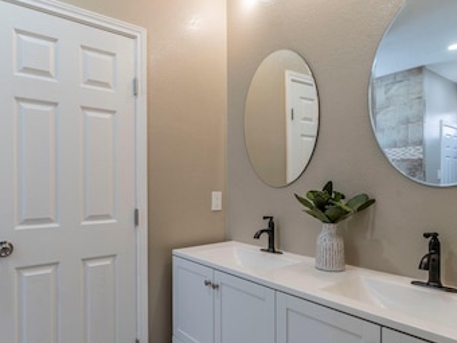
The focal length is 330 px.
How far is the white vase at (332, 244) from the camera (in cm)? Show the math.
Edge pixels: (331, 223), (330, 271)
Actual size ≈ 22.2 cm
Size in pixels = √((331 - 330)² + (271 - 223)²) = 48 px
Depth = focal length · actual size / size in pixels = 330 · 22.2 / 48 = 152.6 cm
